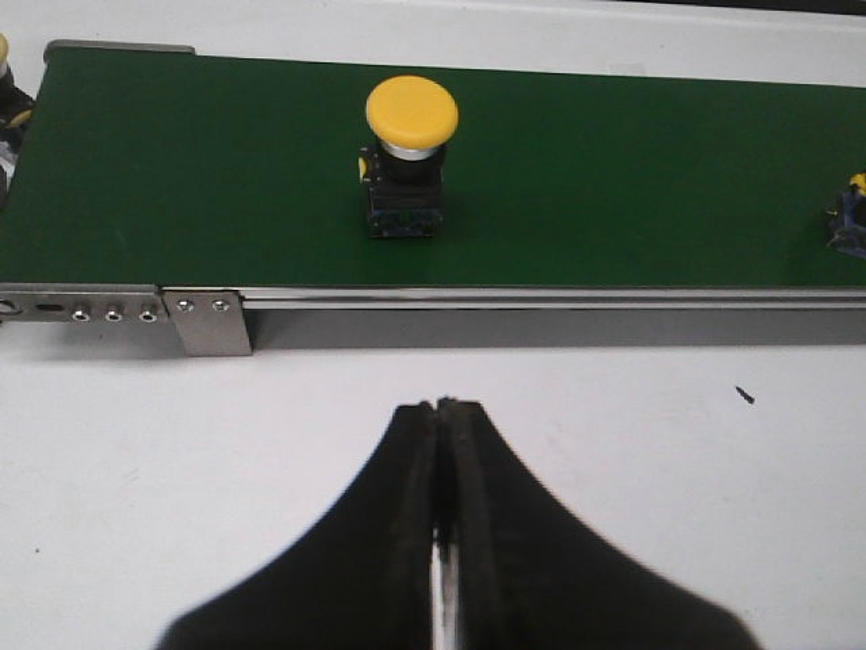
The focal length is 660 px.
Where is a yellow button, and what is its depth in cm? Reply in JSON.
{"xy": [410, 109], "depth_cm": 27.5}
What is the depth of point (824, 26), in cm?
57.9
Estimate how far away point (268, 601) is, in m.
0.061
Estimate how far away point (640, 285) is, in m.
0.333
